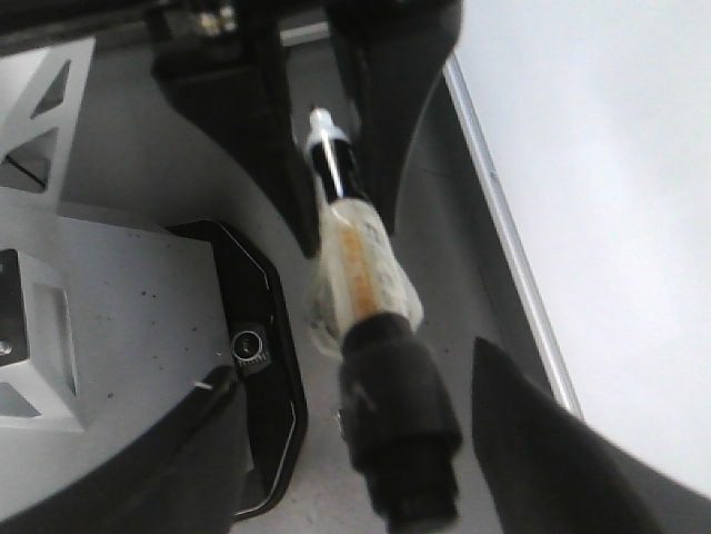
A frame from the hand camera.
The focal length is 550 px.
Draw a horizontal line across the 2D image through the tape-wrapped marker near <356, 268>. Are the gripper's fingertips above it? No.
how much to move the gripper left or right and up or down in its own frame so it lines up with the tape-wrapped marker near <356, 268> Move 0.002m to the left and 0.023m up.
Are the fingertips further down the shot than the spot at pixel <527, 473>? No.
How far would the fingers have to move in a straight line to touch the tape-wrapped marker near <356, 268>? 0.031m, roughly.
